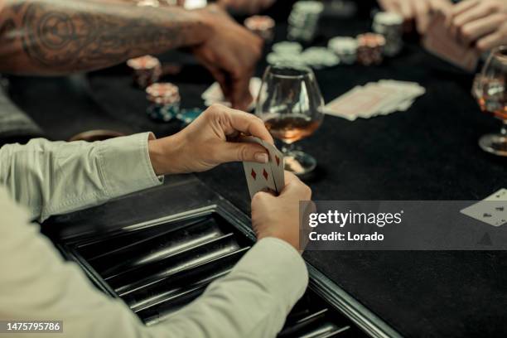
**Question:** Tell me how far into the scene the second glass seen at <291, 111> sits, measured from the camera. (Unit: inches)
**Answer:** Approximately 42.6 in

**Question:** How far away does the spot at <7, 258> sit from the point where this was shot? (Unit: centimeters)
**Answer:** Approximately 71.1 cm

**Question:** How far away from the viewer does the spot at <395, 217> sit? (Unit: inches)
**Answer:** Approximately 39.4 in

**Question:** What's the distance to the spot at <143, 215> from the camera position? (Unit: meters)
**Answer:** Approximately 1.013 m

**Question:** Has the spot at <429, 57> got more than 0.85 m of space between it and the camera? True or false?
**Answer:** True

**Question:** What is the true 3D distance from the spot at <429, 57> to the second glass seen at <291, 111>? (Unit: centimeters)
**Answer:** Approximately 50.8 cm

